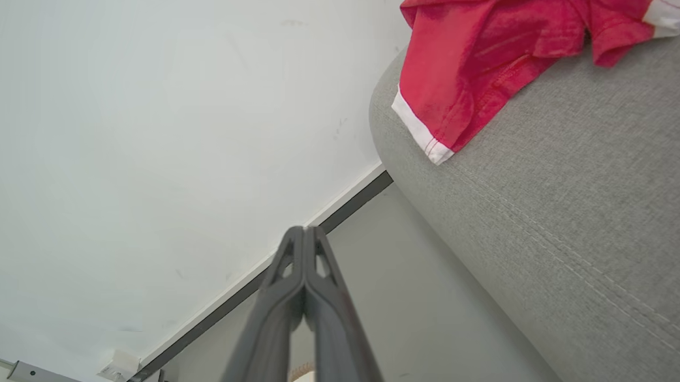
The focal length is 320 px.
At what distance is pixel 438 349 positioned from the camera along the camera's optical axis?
1.664 feet

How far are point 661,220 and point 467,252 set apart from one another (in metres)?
0.147

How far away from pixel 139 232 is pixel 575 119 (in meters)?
0.823

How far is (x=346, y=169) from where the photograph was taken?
77.9 centimetres

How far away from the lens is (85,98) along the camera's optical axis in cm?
56.0

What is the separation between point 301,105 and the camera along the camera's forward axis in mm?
677

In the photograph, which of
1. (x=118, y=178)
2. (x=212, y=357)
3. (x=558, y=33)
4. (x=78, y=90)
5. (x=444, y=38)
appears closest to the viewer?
(x=558, y=33)

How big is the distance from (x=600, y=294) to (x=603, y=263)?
0.63 inches

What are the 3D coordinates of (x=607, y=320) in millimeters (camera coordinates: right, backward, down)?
(137, -166, 66)

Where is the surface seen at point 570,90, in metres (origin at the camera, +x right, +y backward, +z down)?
(0.145, -0.217, -0.064)

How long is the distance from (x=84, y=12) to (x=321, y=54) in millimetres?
415

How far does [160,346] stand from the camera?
911mm

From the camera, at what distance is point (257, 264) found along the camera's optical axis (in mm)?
845

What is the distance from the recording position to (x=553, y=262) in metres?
0.193

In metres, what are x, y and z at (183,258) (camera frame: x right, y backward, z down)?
(-0.411, -0.784, 0.175)

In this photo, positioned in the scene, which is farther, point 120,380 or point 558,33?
point 120,380

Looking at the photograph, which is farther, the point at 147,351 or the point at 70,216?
the point at 147,351

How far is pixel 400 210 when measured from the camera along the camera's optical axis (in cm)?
75.8

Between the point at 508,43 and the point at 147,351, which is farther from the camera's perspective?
the point at 147,351

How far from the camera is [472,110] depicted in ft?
0.835

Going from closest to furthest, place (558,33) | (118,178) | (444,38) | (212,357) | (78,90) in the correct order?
(558,33) < (444,38) < (78,90) < (118,178) < (212,357)

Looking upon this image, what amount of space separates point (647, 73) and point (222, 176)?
67.9 centimetres

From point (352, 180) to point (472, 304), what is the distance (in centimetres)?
39.2
